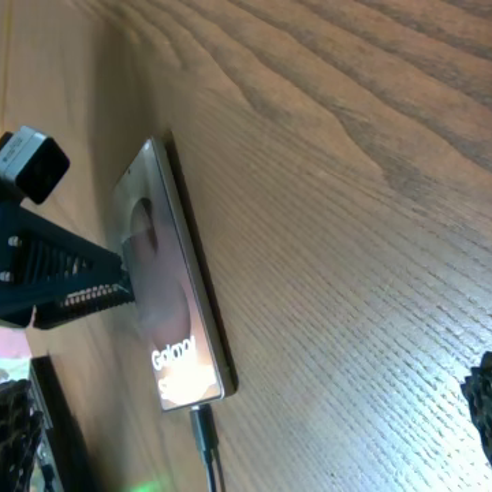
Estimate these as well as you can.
Prompt: does the tool need to go right to center on the phone at pixel column 174, row 309
Return a boolean.
Response: false

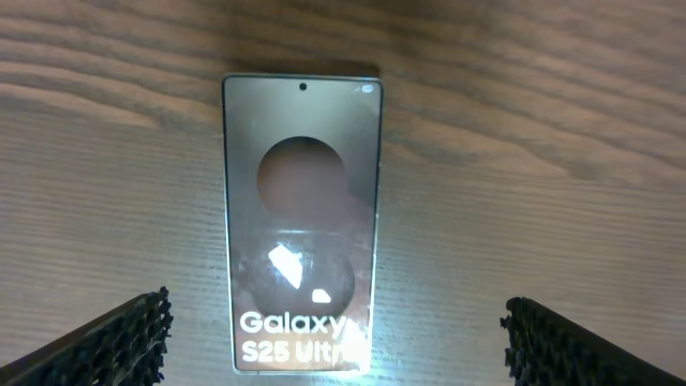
Prompt: does the tool need to go right to center on the phone at pixel column 301, row 118
Return a boolean.
Response: false

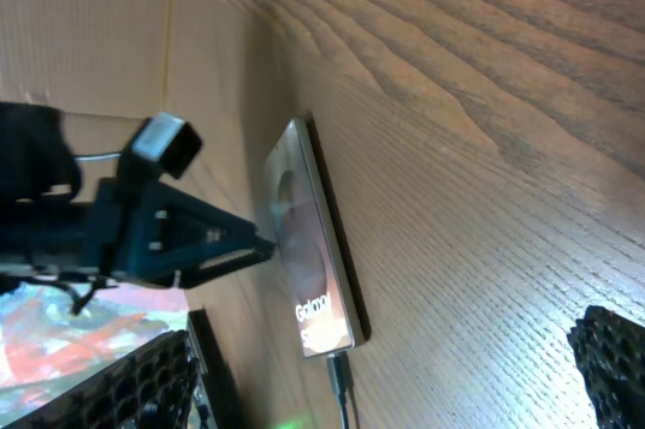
Prompt: does the tool need to go right to center on the phone at pixel column 308, row 249
Return a boolean.
Response: false

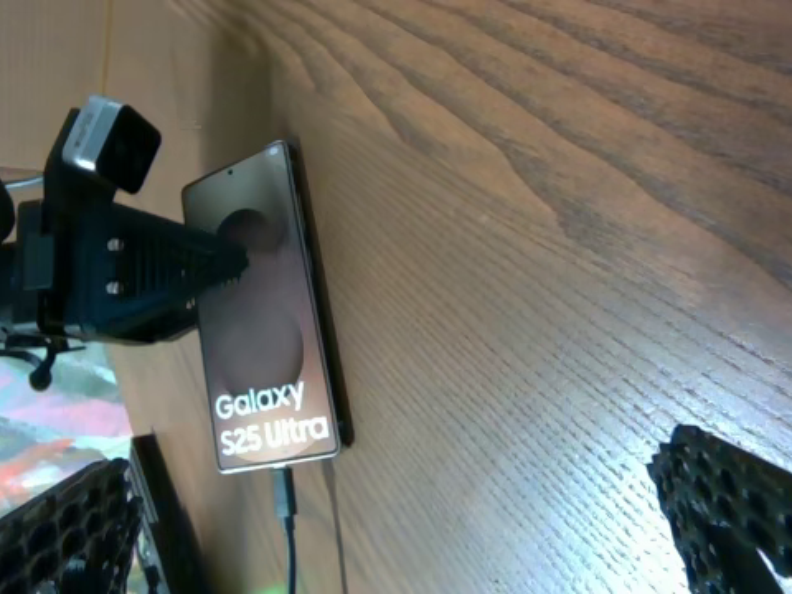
Prompt: does the tool need to go right to center on the phone at pixel column 271, row 398
Return a boolean.
Response: false

